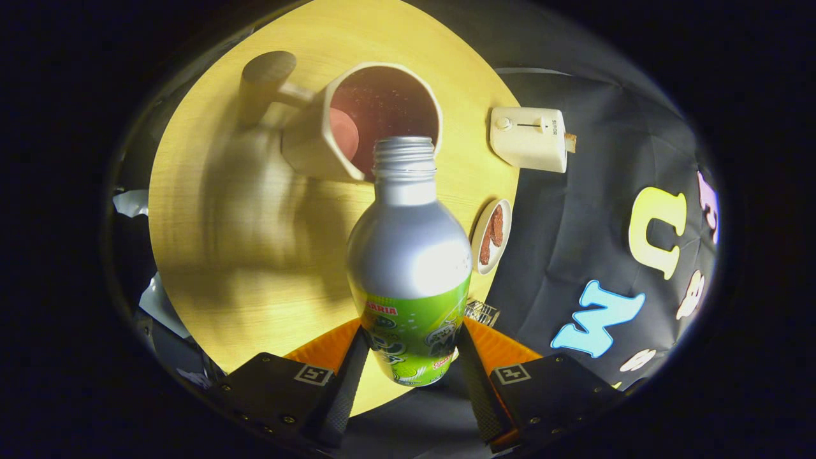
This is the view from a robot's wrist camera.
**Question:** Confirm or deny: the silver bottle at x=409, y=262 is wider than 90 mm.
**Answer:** No

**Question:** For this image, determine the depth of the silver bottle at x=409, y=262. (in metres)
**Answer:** 0.082 m

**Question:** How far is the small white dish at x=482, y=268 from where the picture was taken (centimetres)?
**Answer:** 49.5 cm

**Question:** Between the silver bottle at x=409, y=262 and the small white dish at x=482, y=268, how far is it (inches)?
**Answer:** 17.9 in

